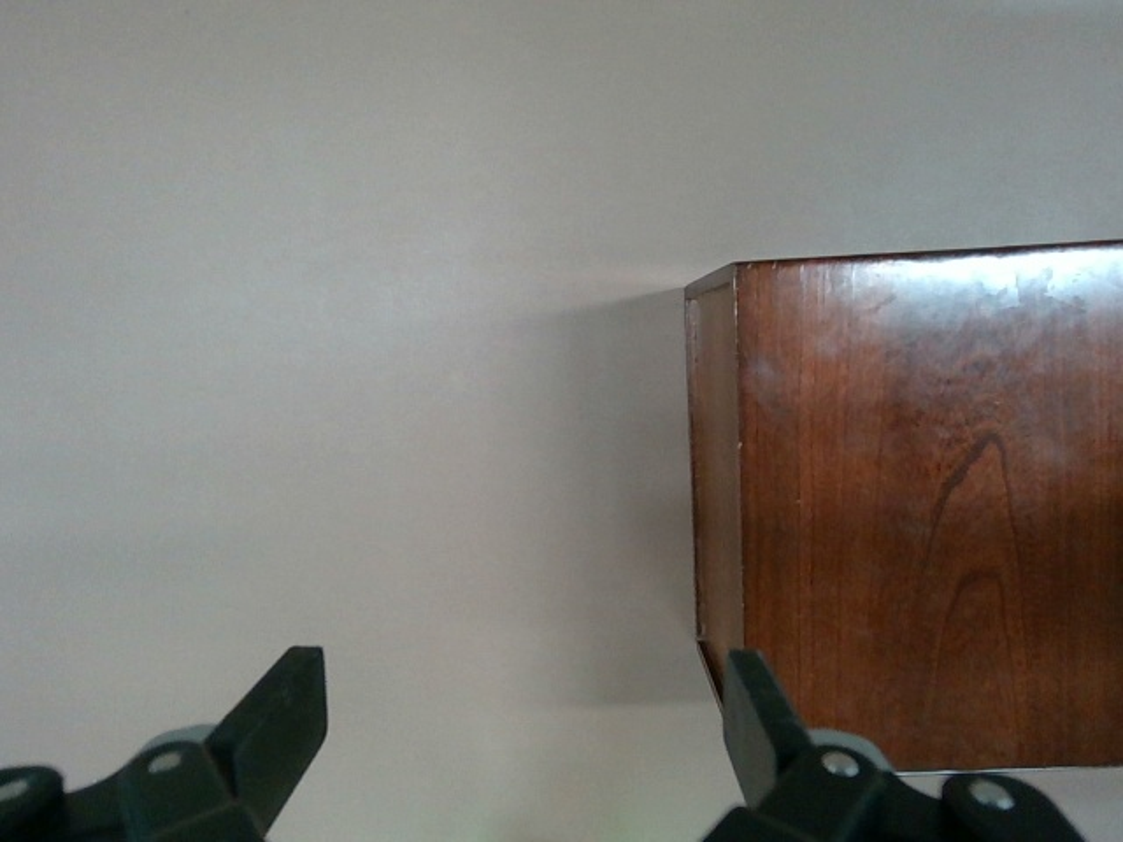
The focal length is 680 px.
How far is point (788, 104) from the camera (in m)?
0.60
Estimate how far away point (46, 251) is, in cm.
62.8
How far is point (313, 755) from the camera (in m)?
0.15
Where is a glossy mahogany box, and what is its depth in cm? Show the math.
Position in the image: (906, 416)
Endpoints: (903, 256), (916, 768)
Apparent size = sqrt((916 - 903)^2 + (768 - 256)^2) = 512 px
True size: about 33.4 cm
Distance from the camera = focal length * true size / apparent size = 680 * 33.4 / 512 = 44.4 cm
